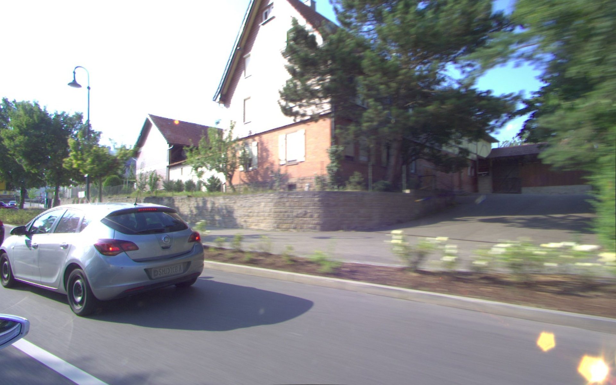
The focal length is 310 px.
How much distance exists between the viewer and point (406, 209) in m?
14.4

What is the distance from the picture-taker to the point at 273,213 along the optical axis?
14258 millimetres

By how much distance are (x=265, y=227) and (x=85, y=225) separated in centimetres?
1026

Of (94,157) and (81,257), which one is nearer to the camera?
(81,257)

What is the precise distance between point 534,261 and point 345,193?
9.13 meters

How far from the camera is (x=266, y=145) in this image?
19.6 metres

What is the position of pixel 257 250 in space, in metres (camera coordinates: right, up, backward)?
(-1.41, -1.38, -8.77)

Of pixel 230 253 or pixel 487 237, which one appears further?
pixel 487 237

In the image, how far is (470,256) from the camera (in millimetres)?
7404

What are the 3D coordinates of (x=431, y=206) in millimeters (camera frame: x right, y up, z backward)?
(6207, -398, -15942)

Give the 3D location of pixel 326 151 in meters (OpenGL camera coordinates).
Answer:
(0.91, 2.32, -16.15)

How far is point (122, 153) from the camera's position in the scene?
12.6 meters

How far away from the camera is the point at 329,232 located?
1262 centimetres

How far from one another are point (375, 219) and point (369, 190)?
2.05 m

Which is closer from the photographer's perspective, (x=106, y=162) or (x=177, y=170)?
(x=106, y=162)

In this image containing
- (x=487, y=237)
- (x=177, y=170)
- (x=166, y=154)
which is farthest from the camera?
(x=166, y=154)

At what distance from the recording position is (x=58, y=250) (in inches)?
172

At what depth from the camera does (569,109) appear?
7.38m

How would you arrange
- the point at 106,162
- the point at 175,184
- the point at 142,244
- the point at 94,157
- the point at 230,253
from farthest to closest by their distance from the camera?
the point at 175,184 > the point at 106,162 > the point at 94,157 > the point at 230,253 > the point at 142,244

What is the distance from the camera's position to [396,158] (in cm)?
1550

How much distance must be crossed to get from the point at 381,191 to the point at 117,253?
11.9 m

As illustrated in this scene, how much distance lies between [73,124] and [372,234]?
732 inches

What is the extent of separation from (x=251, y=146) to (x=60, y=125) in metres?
10.6
